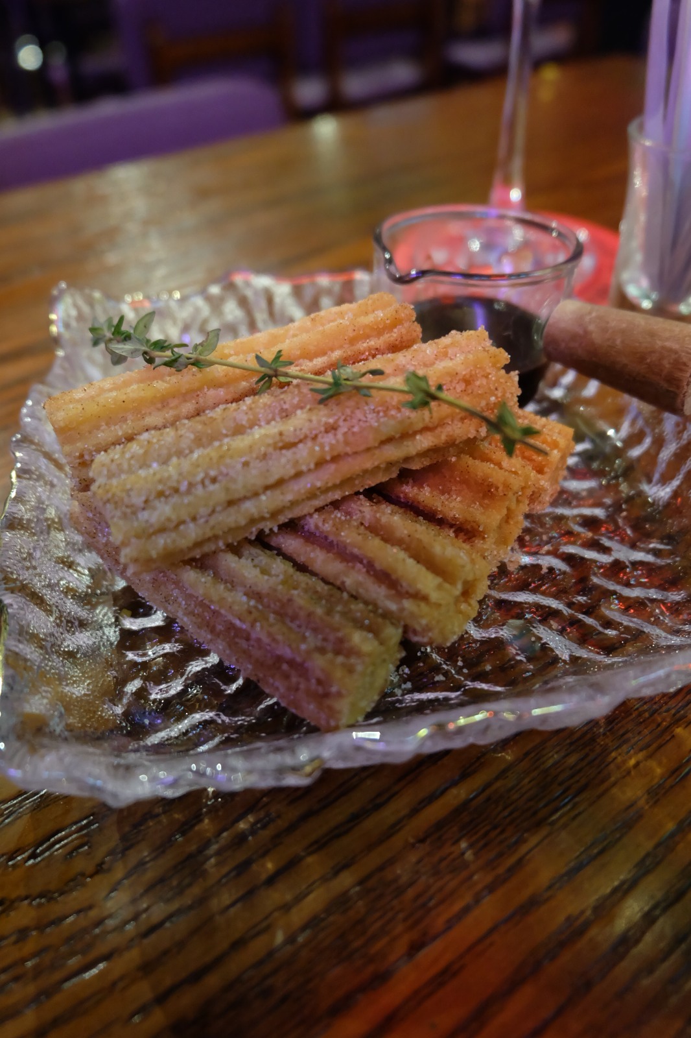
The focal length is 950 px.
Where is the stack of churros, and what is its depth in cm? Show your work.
Pixel: (312, 501)
Edges: (76, 510), (553, 493)
Apparent size = √((553 − 76)² + (510 − 493)²) = 477 px
True size ≈ 9.8 cm
Distance from the camera = focal length × true size / apparent size = 950 × 9.8 / 477 = 19.5 cm
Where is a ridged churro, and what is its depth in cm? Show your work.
Pixel: (288, 454)
Edges: (107, 519), (515, 376)
Apparent size = √((515 − 107)² + (519 − 376)²) = 432 px
True size ≈ 8.9 cm
Distance from the camera = focal length × true size / apparent size = 950 × 8.9 / 432 = 19.6 cm
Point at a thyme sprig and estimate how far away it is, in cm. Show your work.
Pixel: (282, 374)
Edges: (89, 330), (537, 430)
Apparent size = √((537 − 89)² + (430 − 330)²) = 459 px
True size ≈ 10.0 cm
Distance from the camera = focal length × true size / apparent size = 950 × 10.0 / 459 = 20.7 cm
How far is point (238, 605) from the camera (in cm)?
19.1
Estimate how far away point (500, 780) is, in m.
0.185
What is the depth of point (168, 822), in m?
0.180
